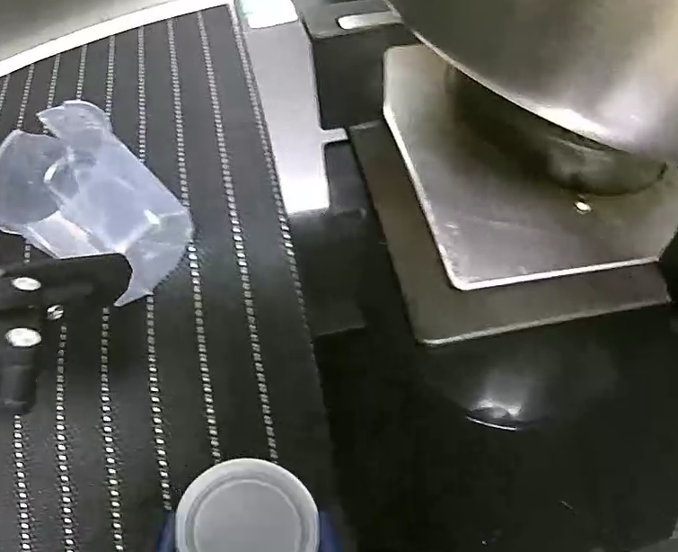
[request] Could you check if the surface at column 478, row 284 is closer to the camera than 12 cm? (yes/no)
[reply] no
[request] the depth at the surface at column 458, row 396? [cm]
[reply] 18.9 cm
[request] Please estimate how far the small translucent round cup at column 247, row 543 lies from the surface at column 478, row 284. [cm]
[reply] 13.2 cm
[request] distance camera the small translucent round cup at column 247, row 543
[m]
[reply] 0.109 m
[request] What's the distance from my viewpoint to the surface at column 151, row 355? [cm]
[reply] 20.5 cm
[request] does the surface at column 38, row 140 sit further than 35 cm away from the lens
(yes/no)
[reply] no
